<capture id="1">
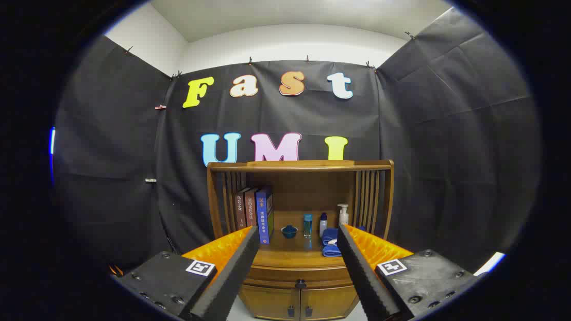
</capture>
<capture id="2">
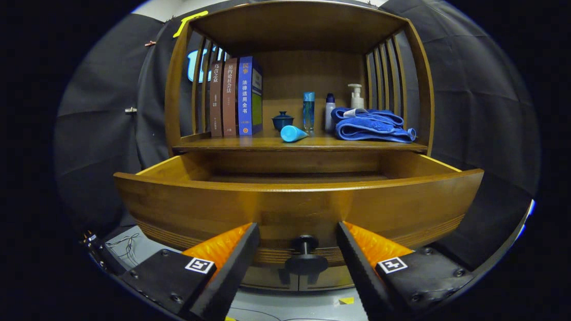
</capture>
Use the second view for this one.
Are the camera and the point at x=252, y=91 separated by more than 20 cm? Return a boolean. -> true
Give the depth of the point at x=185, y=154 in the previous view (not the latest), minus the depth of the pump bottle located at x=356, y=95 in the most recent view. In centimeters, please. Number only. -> 65.2
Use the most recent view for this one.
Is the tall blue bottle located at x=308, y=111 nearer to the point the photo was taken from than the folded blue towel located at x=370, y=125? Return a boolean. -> false
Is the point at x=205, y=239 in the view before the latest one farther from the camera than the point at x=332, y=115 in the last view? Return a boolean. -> true
